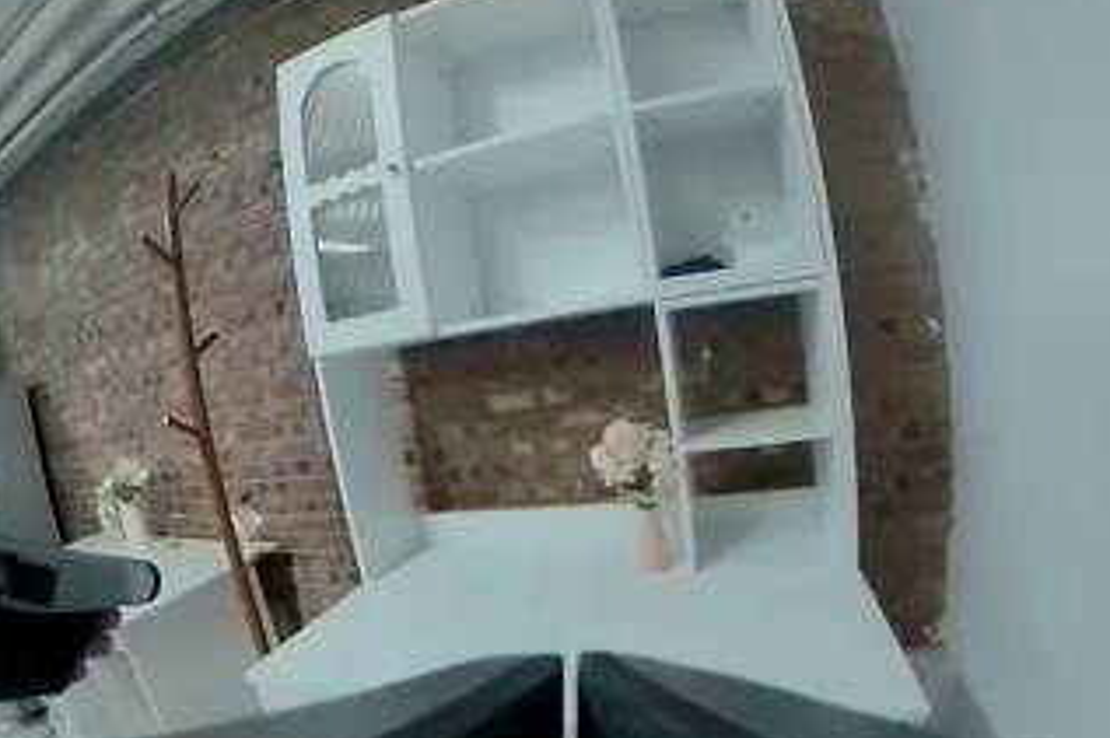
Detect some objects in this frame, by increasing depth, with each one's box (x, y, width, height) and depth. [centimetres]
1. white flower bouquet: [588, 420, 84, 91], 87.0 cm
2. pink flower vase: [637, 507, 35, 70], 96.0 cm
3. white flower bouquet: [98, 458, 53, 49], 150.9 cm

